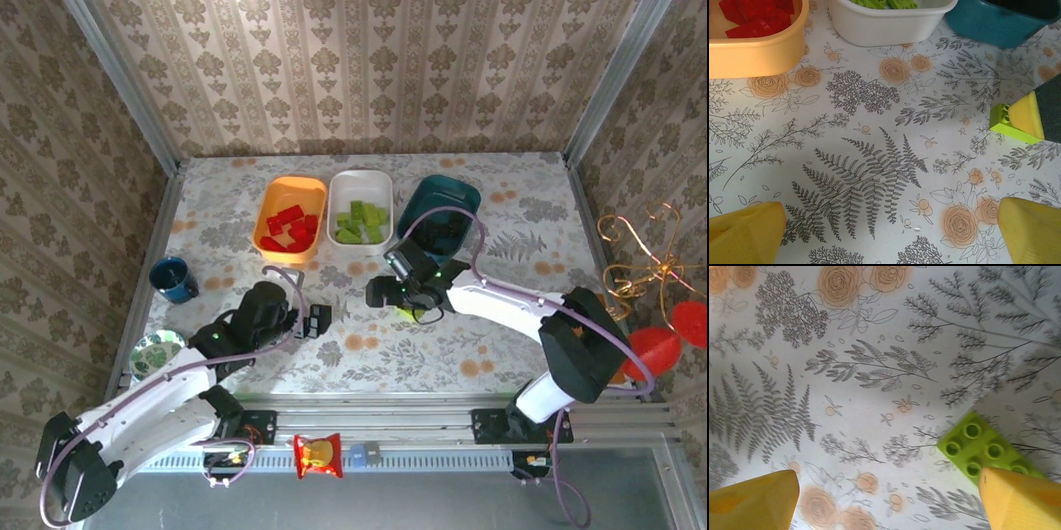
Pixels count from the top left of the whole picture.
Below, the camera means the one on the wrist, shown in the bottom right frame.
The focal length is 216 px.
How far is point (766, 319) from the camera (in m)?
0.20
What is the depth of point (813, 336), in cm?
18.0
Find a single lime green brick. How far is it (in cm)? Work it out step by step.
Location: (975, 447)
Edge pixels: (971, 481), (1007, 442)
Size in pixels = √((1007 - 971)² + (481 - 442)²) = 53 px
Real size ≈ 3.4 cm
Depth = focal length · real size / size in pixels = 216 · 3.4 / 53 = 13.9 cm
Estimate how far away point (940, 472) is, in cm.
15.2
